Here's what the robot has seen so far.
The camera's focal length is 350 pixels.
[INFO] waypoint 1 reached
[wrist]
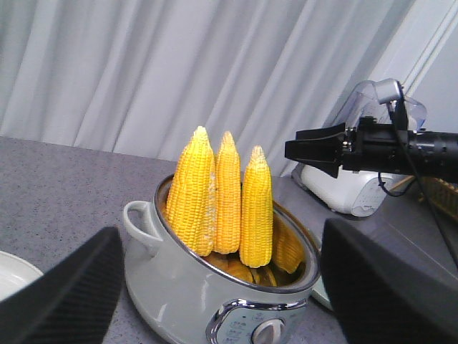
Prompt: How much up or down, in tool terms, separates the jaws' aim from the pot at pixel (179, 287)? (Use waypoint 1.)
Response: 19.7cm down.

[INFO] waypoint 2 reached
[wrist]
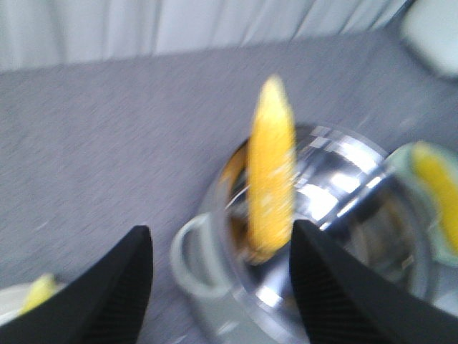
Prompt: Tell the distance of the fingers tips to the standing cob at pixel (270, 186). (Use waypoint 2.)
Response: 24.6cm.

